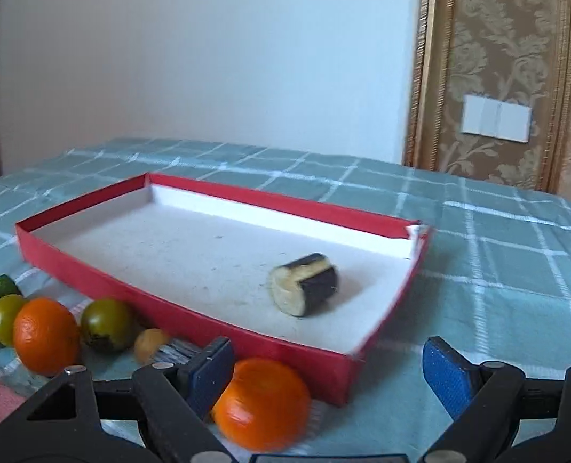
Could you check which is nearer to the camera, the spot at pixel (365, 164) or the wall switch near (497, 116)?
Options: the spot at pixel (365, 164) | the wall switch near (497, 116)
the spot at pixel (365, 164)
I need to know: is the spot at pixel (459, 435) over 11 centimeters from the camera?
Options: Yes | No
No
